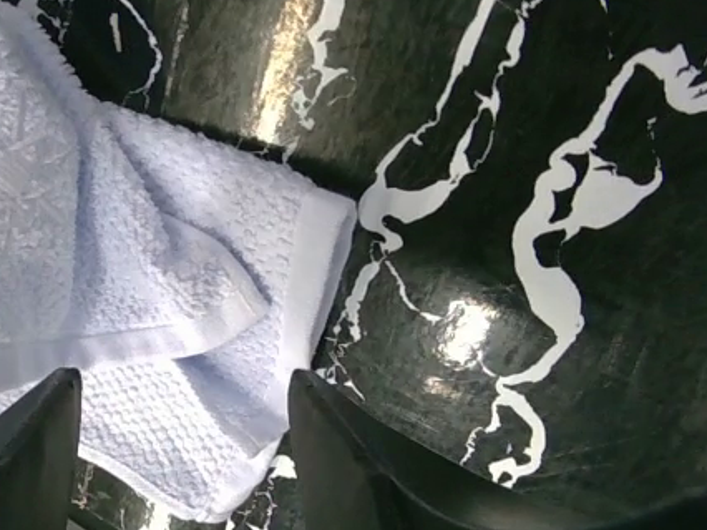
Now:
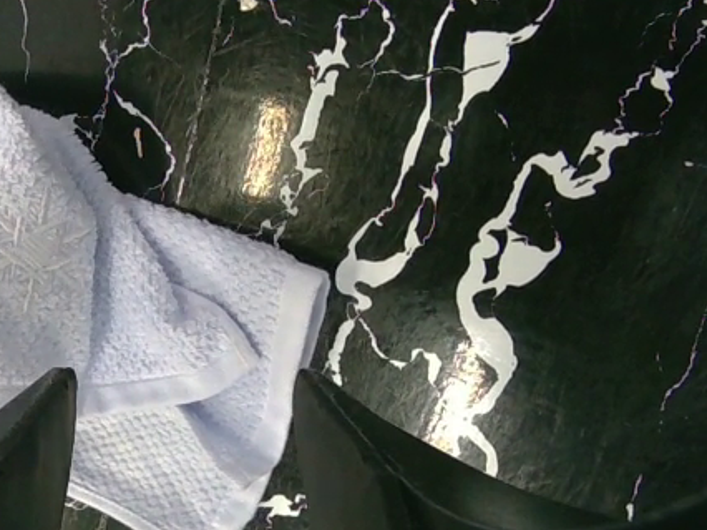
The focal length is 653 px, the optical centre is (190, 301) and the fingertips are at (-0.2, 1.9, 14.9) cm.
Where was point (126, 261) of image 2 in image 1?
[106, 189]
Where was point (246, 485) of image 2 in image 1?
[255, 453]
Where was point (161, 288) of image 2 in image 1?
[148, 222]
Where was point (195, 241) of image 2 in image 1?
[188, 162]
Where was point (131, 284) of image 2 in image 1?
[113, 218]
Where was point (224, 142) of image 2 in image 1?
[222, 31]
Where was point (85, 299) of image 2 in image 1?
[69, 234]
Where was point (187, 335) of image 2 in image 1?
[180, 281]
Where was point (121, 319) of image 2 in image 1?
[103, 259]
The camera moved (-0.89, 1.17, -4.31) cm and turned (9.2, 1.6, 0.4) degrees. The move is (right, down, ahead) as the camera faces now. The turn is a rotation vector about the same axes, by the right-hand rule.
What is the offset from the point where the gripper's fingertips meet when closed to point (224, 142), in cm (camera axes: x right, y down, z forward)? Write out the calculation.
In image 1: (222, 31)
Lens distortion: small
With the camera's turn undone = (222, 31) rotated by (-9.2, -1.6, -0.4) degrees = (201, 147)
Disparity in x = 201 - 224 = -23 px
Pixels from centre = 201 - 190 = 11 px
Depth = (focal length × move right - pixels from centre × move ahead) / disparity = (653 × (-0.89) - 11 × (-4.31)) / (-23) = (-581.17 - (-47.41)) / (-23) = -533.76 / (-23) = 23.2 cm
Right of the camera = (x - centre x) × depth / focal length = (224 - 190) × 23.2 / 653 = 1.2 cm
Down from the camera = (y - centre y) × depth / focal length = (142 - 301) × 23.2 / 653 = -5.6 cm
From the fingertips = (right, down, depth) - fingertips = (1.2, -5.6, 23.2) - (-0.2, 1.9, 14.9) = (1.4, -7.5, 8.3) cm
Between the fingers? no
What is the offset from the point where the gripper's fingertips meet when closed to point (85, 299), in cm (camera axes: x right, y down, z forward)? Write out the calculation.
In image 1: (69, 234)
Lens distortion: small
With the camera's turn undone = (69, 234) rotated by (-9.2, -1.6, -0.4) degrees = (50, 340)
Disparity in y = 340 - 299 = 41 px
Pixels from centre = 340 - 301 = 39 px
Depth = (focal length × move down - pixels from centre × move ahead) / disparity = (653 × 1.17 - 39 × (-4.31)) / 41 = (764.01 - (-168.09)) / 41 = 932.1 / 41 = 22.7 cm
Right of the camera = (x - centre x) × depth / focal length = (85 - 190) × 22.7 / 653 = -3.7 cm
Down from the camera = (y - centre y) × depth / focal length = (299 - 301) × 22.7 / 653 = -0.1 cm
From the fingertips = (right, down, depth) - fingertips = (-3.7, -0.1, 22.7) - (-0.2, 1.9, 14.9) = (-3.5, -2.0, 7.8) cm
Between the fingers? no
